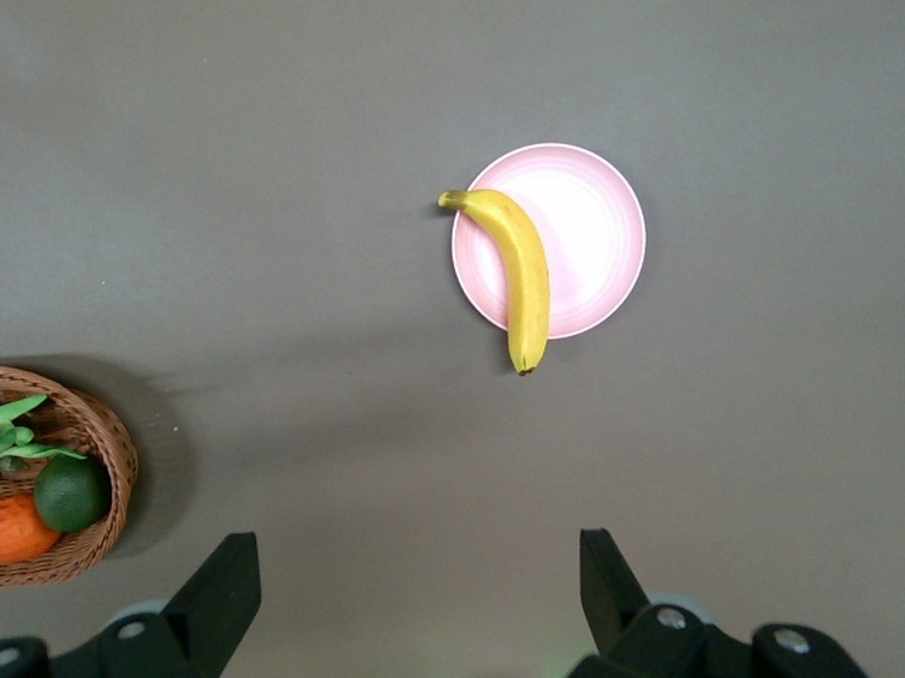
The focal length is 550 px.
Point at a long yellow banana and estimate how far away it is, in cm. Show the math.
Position in the image: (491, 208)
Edges: (475, 189), (546, 343)
Span in the image = √((546 − 475)² + (343 − 189)²) = 170 px
Real span ≈ 16.9 cm
Distance = focal length × real span ÷ span in the image = 550 × 16.9 ÷ 170 = 54.7 cm
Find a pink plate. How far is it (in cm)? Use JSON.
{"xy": [583, 205], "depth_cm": 56.6}
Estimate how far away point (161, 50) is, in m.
0.551
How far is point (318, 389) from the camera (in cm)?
61.3
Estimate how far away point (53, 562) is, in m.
0.593
